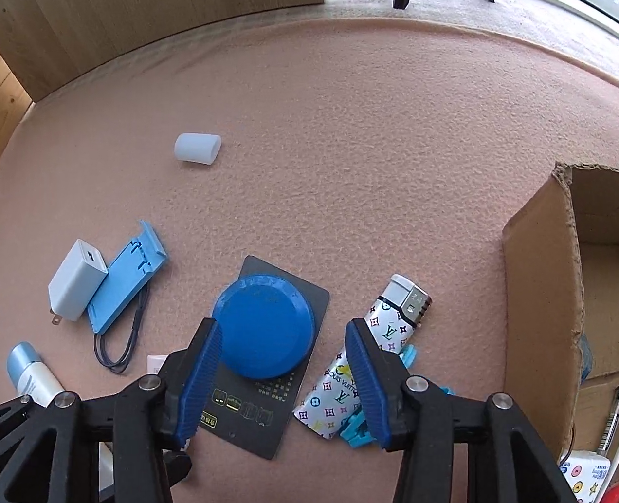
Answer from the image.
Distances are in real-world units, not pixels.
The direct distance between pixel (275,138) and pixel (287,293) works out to 10.4 centimeters.
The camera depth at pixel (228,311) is 13.6 centimeters.
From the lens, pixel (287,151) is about 17.7 centimeters away.
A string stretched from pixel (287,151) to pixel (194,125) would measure 8.3 centimeters.
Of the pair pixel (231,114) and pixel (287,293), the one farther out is pixel (231,114).
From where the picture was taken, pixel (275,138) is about 18.2 centimeters away.
